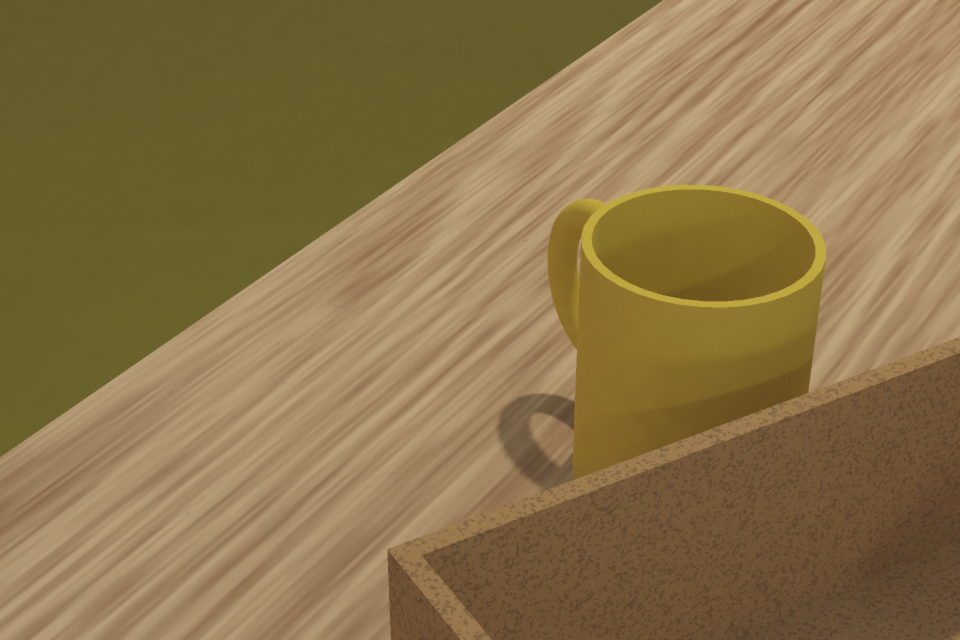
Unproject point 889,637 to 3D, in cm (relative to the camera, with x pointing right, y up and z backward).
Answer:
(11.3, -8.8, -45.9)

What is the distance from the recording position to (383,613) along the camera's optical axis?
47.2 centimetres

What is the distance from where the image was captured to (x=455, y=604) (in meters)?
0.365

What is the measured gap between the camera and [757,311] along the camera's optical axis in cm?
45.4

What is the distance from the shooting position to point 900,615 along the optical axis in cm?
46.6

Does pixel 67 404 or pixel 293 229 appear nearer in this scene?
pixel 67 404

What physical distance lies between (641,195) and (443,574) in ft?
0.537

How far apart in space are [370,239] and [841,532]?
25.4 centimetres

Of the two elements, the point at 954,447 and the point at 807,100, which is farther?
the point at 807,100

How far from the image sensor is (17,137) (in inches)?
84.83

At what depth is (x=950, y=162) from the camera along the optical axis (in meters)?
0.704

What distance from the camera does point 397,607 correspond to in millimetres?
386

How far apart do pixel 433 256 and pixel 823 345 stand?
0.499 feet

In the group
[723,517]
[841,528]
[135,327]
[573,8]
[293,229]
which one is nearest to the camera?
[723,517]

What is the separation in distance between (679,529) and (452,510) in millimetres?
106

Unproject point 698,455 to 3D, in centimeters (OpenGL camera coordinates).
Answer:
(5.4, -3.4, -41.2)

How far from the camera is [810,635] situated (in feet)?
1.508
